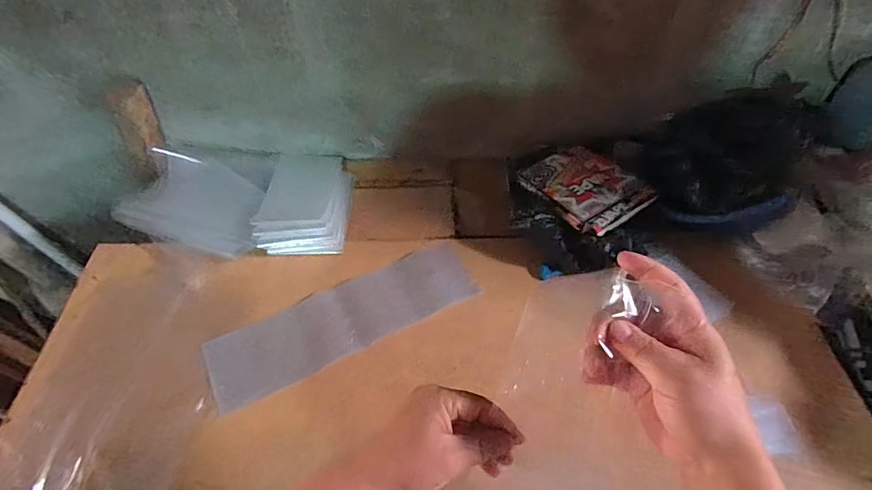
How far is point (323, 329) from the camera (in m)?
0.67
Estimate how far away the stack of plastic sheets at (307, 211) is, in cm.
80.5
